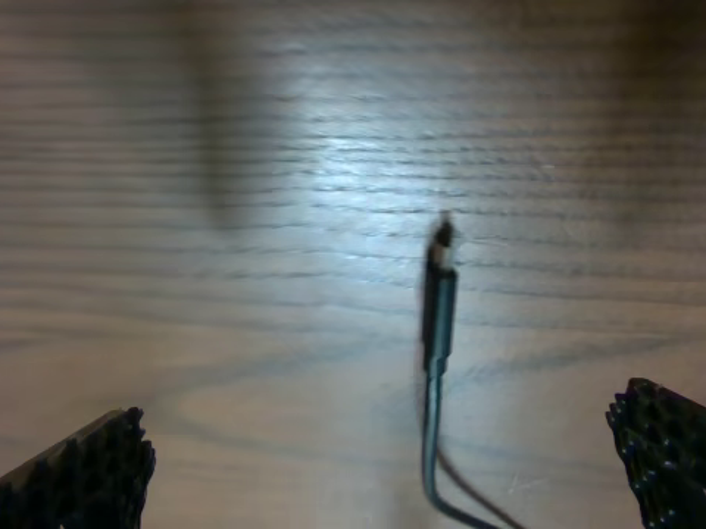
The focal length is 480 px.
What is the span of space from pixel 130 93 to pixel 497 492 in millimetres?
201

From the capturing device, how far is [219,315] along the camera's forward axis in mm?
145

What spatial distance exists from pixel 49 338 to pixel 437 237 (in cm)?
13.0

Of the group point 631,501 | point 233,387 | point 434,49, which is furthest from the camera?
point 631,501

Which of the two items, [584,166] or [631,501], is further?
[631,501]

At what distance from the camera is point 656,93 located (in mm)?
95

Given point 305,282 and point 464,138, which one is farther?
point 305,282

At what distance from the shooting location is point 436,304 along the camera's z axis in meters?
0.119

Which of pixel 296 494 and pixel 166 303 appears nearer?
pixel 166 303

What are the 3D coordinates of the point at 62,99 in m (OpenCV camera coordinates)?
(-0.064, -0.036, 0.105)

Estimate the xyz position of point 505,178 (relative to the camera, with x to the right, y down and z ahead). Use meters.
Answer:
(0.035, -0.020, 0.109)

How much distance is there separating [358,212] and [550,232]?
4.8 centimetres

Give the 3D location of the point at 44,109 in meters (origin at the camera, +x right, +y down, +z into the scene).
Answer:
(-0.069, -0.035, 0.107)

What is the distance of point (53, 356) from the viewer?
163 mm

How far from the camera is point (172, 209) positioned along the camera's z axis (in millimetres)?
122

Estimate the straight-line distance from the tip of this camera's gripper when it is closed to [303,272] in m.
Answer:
0.051

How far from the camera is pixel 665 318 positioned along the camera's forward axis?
0.133 meters

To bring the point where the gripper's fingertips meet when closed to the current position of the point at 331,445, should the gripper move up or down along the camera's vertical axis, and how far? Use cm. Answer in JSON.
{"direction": "down", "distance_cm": 3.7}

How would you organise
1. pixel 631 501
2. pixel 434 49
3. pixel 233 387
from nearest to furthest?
1. pixel 434 49
2. pixel 233 387
3. pixel 631 501

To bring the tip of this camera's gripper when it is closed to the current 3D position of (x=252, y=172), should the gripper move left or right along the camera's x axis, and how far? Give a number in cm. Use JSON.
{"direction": "left", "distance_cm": 2.5}

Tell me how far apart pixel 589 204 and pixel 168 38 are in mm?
100

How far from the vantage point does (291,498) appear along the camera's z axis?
0.714ft

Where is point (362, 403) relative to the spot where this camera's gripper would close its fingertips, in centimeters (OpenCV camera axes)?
(0.2, 1.5, 7.3)

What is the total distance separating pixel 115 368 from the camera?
0.165 meters

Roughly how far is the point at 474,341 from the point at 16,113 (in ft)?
0.432

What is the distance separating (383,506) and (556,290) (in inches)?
5.56

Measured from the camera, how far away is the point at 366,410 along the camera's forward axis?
0.561ft
